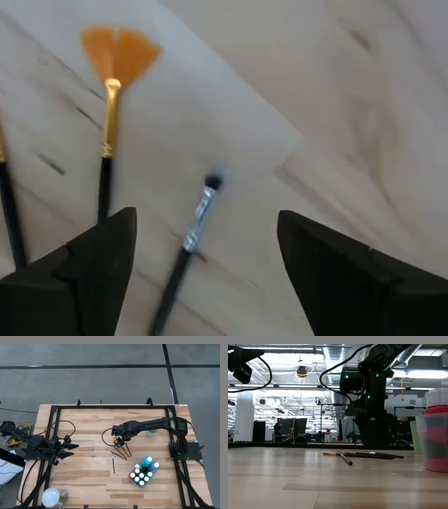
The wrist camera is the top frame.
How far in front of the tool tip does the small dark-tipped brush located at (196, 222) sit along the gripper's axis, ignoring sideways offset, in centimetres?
2.8 centimetres
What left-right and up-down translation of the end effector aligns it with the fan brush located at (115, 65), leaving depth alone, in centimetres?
3.8 centimetres to the left, 5.2 centimetres up
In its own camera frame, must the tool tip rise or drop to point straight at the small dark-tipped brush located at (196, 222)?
down
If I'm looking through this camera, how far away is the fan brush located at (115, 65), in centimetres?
12.6 centimetres
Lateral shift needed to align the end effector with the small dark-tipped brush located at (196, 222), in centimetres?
0.3 centimetres to the left
